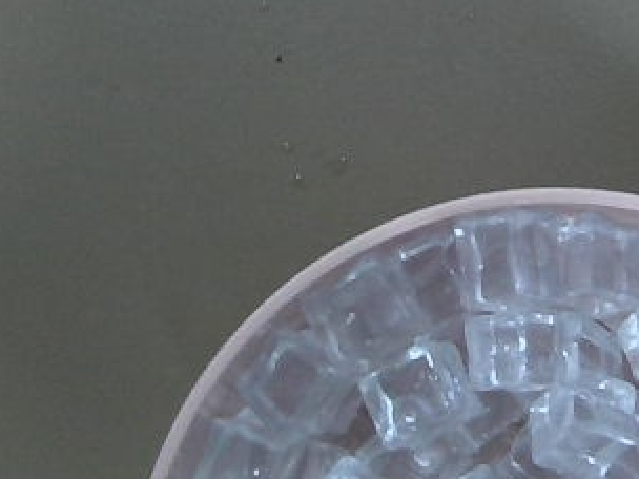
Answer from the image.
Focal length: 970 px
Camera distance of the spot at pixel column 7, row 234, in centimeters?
The spot at pixel column 7, row 234 sits about 34.0 cm away.

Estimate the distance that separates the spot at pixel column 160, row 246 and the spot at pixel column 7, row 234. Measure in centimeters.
Somewhere around 5.1 cm.

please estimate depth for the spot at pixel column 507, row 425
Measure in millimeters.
It's roughly 273 mm from the lens.

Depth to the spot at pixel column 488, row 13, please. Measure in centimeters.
Roughly 30.9 cm.

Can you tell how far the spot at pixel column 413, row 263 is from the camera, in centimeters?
Approximately 24.6 cm.

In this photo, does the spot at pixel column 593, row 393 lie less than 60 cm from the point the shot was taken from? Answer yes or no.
Yes.

